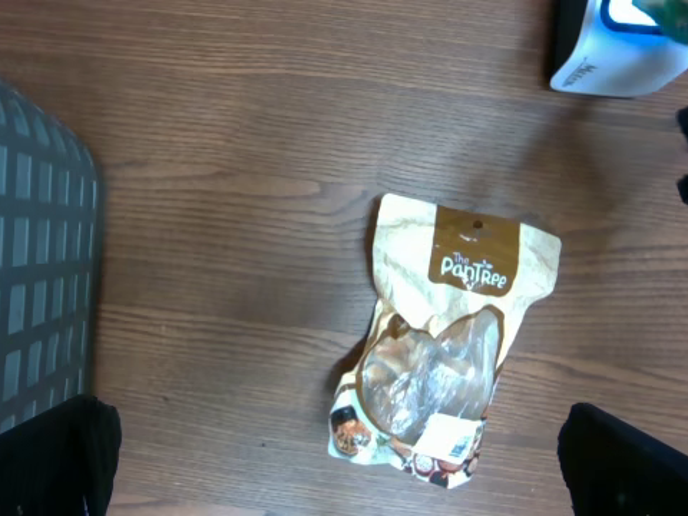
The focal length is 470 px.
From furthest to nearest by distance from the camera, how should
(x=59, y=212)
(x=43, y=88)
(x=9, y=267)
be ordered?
(x=43, y=88) > (x=59, y=212) > (x=9, y=267)

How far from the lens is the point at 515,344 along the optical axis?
40.3 cm

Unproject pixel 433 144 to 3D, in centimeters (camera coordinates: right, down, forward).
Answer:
(7.5, -9.6, 39.5)

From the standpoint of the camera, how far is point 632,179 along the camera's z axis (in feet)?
1.32

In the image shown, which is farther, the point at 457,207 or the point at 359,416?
the point at 457,207

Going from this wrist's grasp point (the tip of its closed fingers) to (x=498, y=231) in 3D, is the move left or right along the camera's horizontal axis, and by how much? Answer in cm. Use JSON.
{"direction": "right", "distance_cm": 12.3}

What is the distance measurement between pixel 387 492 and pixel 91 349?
28.1 centimetres

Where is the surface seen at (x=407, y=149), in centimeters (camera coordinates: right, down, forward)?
(5.3, -9.1, 39.5)

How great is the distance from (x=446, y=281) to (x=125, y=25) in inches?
13.30

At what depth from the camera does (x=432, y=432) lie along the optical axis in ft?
1.20

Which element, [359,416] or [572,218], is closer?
[359,416]

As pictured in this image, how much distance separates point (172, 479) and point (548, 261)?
0.36m

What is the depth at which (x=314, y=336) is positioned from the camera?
39.6 cm

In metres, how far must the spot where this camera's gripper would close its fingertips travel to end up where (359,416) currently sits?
0.28

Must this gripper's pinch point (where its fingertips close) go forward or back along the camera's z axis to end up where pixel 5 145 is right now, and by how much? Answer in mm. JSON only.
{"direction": "forward", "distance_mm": 134}

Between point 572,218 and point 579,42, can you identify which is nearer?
point 579,42

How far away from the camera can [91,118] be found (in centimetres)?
38.4

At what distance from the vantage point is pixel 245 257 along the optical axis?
39.2 cm

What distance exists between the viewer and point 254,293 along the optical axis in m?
0.39

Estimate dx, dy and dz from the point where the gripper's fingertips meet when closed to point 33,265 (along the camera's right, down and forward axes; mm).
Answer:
(-181, -29, 174)

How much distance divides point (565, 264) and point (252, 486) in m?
0.33

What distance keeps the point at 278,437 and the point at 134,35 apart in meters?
0.36

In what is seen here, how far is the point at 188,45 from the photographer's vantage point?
0.39m

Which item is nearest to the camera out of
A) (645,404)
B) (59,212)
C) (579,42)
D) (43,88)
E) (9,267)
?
(9,267)

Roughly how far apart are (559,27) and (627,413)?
33.2cm

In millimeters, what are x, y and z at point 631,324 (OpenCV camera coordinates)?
(249, 58, 406)

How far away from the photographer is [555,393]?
1.329 feet
